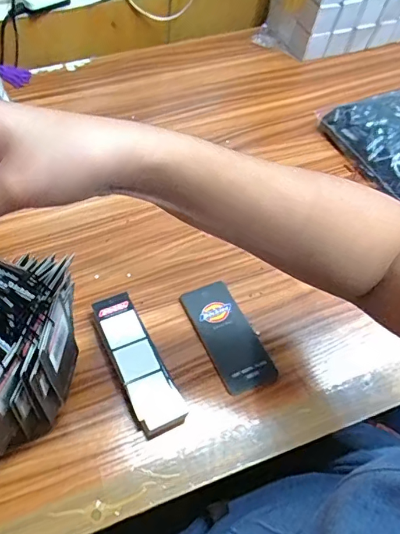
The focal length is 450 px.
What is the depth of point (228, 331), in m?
0.439
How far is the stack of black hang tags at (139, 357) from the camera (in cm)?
41.9
